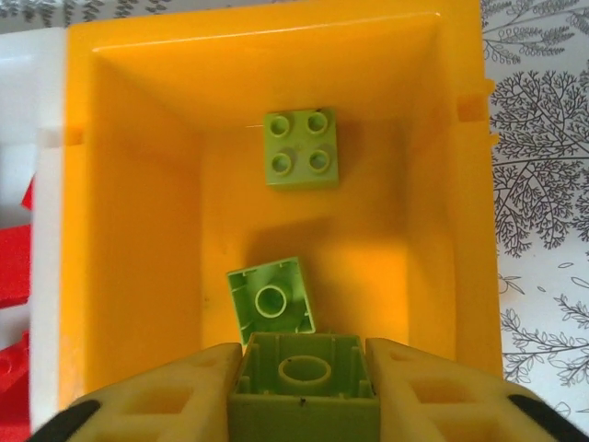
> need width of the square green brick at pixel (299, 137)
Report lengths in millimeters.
31 millimeters
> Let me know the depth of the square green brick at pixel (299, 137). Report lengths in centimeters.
15.2 centimeters
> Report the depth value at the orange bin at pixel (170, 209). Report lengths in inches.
5.9 inches
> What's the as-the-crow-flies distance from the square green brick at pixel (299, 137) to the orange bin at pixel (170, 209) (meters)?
0.062 meters
